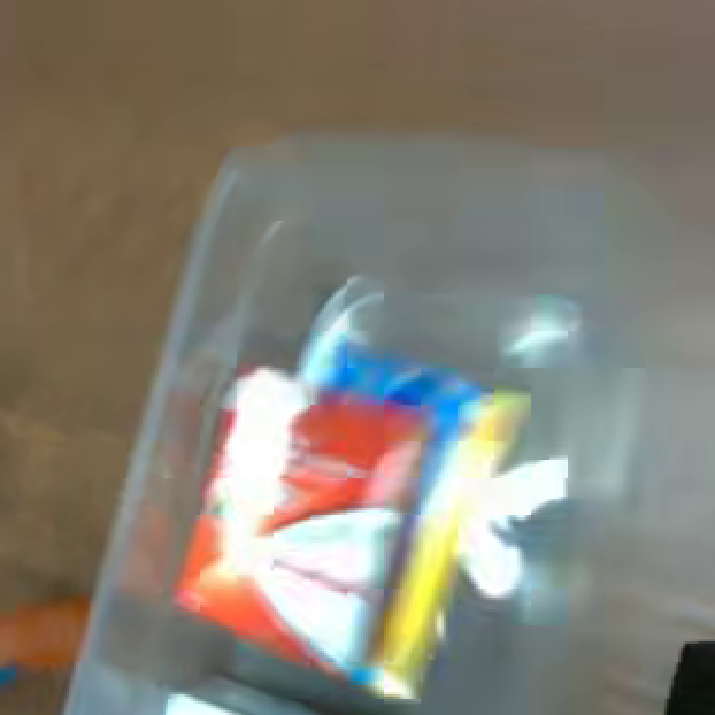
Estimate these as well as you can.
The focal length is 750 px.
The answer for where the red packet is vertically in the image relative to the container at (426, 249) is down.
Left/right direction to push the container at (426, 249) to the red packet: left.
